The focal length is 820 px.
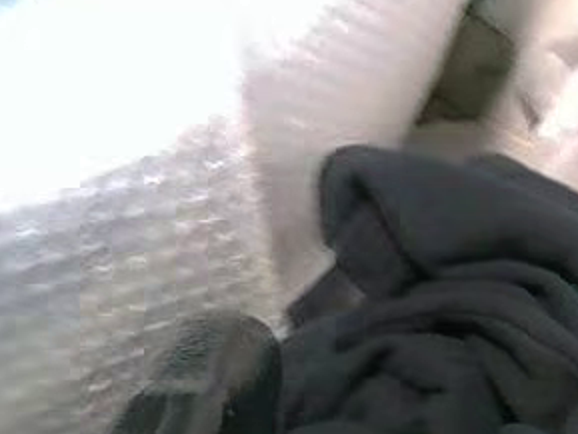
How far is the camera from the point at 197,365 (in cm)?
8.1

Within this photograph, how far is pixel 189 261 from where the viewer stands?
257 mm

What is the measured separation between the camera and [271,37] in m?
0.276

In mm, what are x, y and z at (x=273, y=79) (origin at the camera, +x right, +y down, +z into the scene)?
(-4, -47, 285)

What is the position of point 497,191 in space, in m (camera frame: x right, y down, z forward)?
(0.055, -0.007, 0.208)

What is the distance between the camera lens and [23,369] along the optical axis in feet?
0.766

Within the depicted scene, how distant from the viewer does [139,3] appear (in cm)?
21.9

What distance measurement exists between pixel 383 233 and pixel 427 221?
1.4 cm

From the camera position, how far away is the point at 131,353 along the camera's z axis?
0.854ft

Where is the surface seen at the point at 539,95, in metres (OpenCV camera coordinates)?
(0.168, -0.082, 0.527)

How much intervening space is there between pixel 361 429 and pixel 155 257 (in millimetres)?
85

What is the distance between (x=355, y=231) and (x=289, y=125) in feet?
0.321

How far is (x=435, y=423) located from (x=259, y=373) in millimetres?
118

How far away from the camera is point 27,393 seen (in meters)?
0.240

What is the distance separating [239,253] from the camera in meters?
0.272

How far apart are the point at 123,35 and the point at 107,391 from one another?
0.114 metres

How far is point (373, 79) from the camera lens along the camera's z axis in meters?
0.360

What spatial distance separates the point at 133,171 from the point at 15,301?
46mm
